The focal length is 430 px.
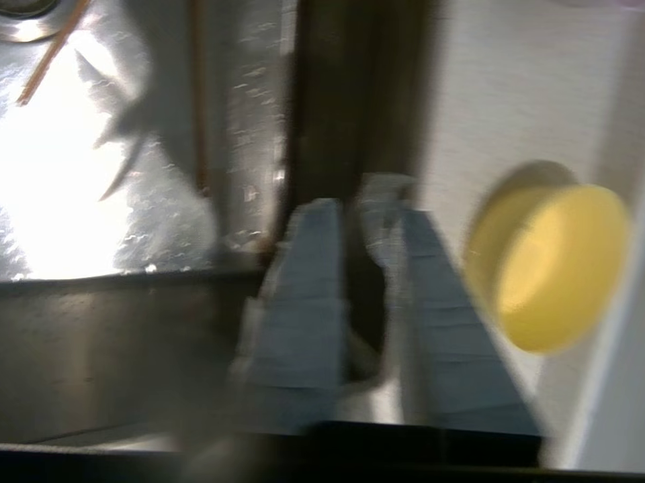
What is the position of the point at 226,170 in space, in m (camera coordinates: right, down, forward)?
(-0.095, -0.071, 0.427)

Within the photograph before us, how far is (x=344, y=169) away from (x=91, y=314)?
0.812 ft

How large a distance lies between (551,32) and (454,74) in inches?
3.04

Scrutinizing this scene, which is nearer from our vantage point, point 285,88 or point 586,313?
point 586,313

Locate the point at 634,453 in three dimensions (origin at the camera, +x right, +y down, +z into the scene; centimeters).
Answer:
(23.7, 16.1, 32.6)

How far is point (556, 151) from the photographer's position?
1.002 feet

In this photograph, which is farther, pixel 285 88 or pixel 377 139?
pixel 285 88

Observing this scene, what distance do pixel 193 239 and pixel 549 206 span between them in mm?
311

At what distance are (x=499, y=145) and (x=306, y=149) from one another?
0.177 m

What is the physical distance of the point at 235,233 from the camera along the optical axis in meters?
0.437

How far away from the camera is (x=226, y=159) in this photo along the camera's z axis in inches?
16.77

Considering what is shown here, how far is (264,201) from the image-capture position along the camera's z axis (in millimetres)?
443

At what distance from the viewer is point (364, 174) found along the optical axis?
32.5 cm

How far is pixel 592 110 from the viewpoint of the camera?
0.308 m

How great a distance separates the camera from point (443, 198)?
0.281m

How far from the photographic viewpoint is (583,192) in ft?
0.951

